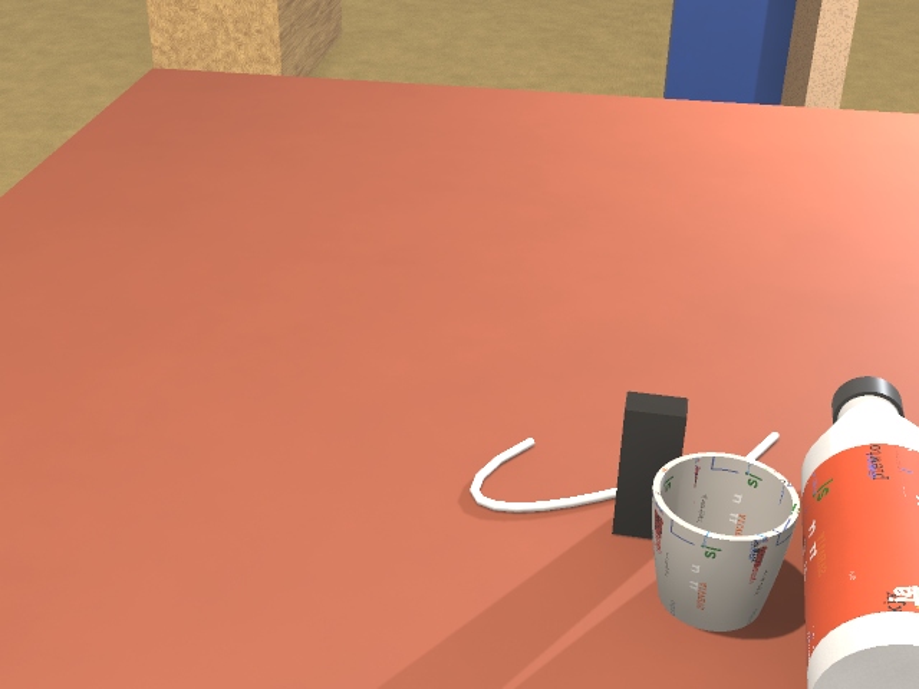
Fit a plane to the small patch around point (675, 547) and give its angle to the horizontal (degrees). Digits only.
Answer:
84
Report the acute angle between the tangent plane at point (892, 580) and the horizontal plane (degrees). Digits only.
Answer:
12
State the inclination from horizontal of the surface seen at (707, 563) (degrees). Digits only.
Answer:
84
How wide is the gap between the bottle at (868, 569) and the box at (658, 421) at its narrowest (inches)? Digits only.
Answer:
1.9
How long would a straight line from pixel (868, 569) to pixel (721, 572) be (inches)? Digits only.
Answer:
2.1
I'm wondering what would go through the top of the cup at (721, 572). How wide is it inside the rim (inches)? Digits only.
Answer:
1.9
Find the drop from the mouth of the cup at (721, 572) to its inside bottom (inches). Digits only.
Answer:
1.8
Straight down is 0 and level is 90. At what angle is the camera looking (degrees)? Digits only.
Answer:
60
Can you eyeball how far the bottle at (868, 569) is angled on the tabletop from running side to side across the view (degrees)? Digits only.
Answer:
77
